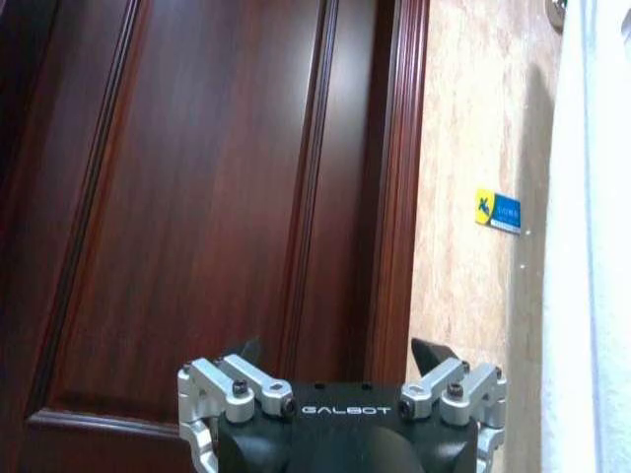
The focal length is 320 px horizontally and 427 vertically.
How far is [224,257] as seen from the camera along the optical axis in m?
0.66

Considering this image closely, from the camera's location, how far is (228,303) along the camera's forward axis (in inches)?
25.61

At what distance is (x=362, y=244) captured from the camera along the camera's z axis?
71.3 centimetres

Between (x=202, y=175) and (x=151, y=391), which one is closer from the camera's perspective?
(x=151, y=391)

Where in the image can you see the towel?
(592, 246)

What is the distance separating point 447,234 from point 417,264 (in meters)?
0.09

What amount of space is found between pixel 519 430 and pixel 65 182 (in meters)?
0.98

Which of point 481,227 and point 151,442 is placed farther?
point 481,227

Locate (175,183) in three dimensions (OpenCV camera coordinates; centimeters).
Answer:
(-30.4, -8.9, 65.9)

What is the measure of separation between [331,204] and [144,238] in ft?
1.29

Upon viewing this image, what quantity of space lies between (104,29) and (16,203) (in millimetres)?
311

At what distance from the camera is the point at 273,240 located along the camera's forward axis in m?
0.69

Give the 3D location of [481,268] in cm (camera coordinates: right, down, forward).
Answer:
(34.8, 4.5, 69.1)

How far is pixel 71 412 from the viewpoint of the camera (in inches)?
21.93

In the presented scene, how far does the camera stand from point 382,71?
76.1 centimetres

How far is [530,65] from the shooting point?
2.654 ft

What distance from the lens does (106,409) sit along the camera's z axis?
0.57m
